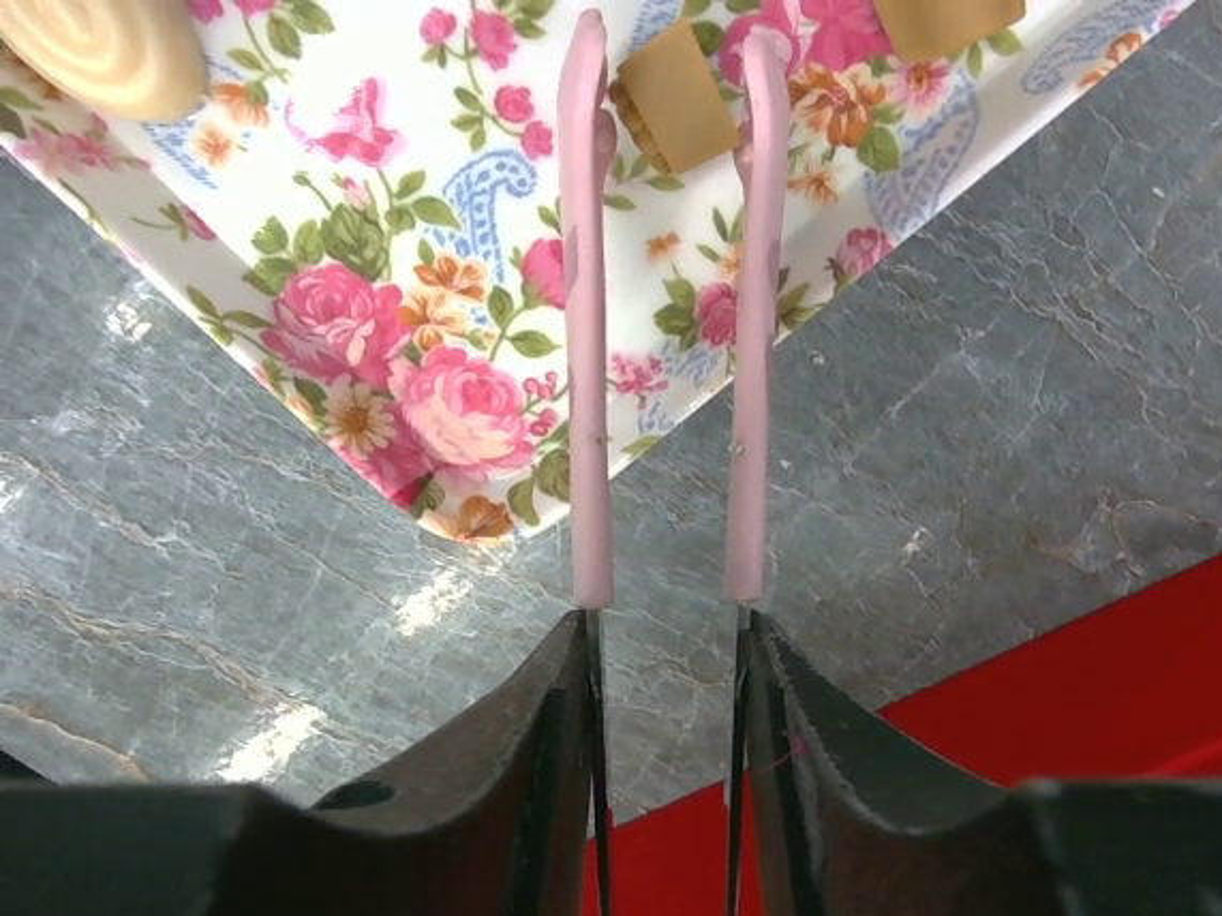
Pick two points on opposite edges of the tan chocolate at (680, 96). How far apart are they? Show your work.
Physical size ≈ 1.9 cm
Opposite edges: (625, 123), (714, 81)
Size in the image = √((714 - 625)² + (123 - 81)²) = 98 px
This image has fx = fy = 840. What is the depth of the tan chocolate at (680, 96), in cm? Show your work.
Distance = focal length · physical size / size in the image = 840 · 1.9 / 98 = 16.3 cm
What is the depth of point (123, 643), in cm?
20.2
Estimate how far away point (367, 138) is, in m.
0.161
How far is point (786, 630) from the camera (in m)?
0.218
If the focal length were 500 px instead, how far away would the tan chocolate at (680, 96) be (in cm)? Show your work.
Distance = focal length · physical size / size in the image = 500 · 1.9 / 98 = 9.7 cm
